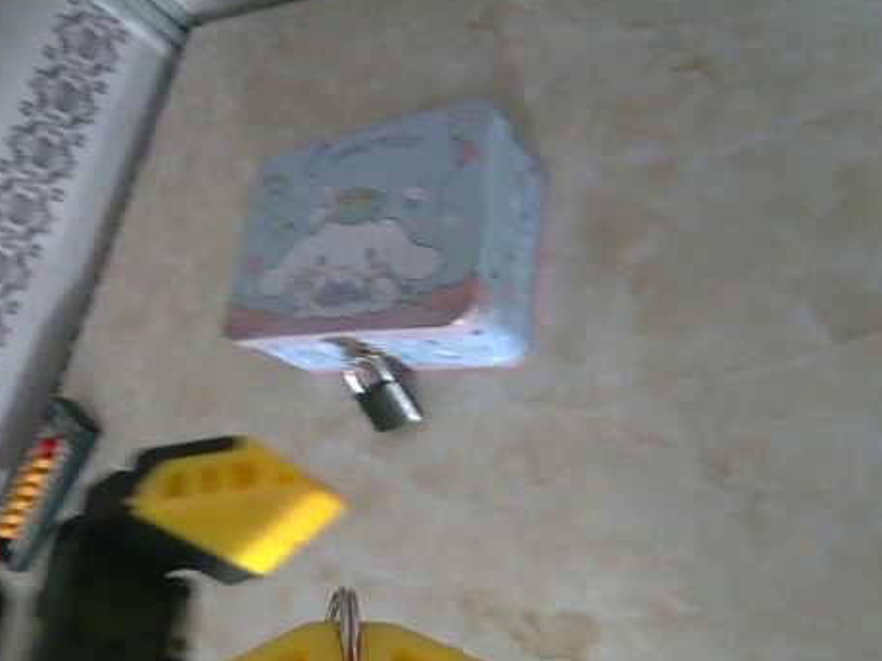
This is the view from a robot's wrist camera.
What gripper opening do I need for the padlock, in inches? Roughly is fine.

1 inch

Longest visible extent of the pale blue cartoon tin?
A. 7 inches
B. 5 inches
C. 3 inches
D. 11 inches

A. 7 inches

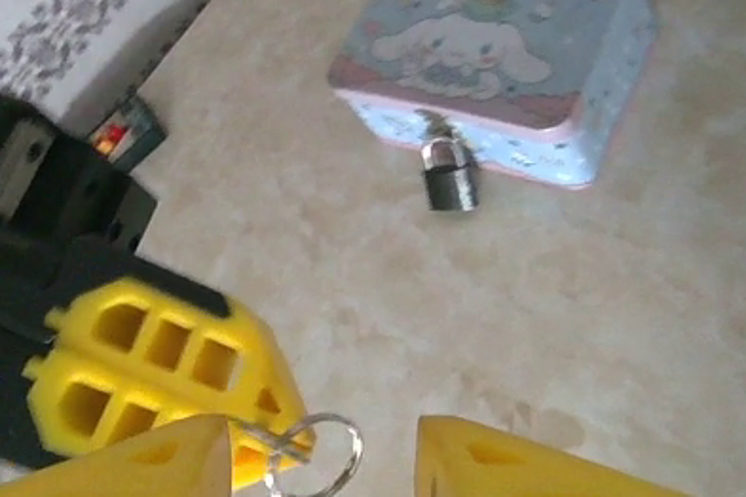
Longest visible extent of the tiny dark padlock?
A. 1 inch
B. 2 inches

B. 2 inches

